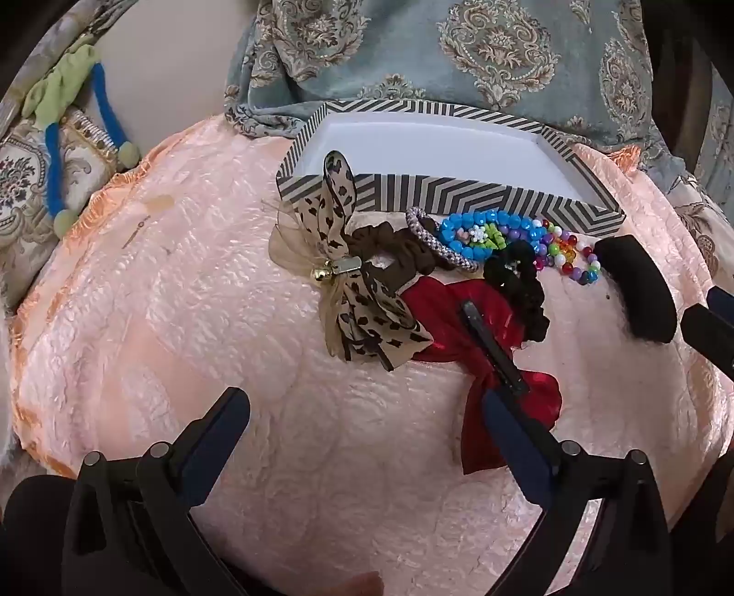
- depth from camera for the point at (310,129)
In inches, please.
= 10.7
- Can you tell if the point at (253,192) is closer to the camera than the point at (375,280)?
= no
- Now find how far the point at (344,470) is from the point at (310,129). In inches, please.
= 12.8
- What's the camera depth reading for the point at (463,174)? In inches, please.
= 10.0
